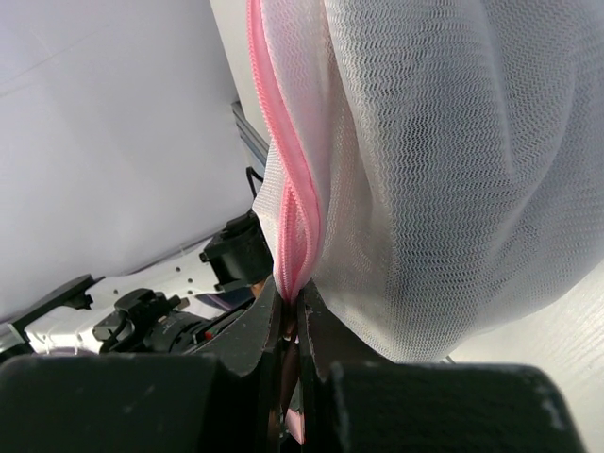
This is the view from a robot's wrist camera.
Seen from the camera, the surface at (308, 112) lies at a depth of 102 mm.
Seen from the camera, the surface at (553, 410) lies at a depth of 31 mm.
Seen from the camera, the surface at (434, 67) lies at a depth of 95 mm.
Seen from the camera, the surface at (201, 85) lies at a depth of 659 mm.
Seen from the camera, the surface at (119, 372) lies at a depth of 33 mm.
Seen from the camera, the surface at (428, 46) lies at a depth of 94 mm.
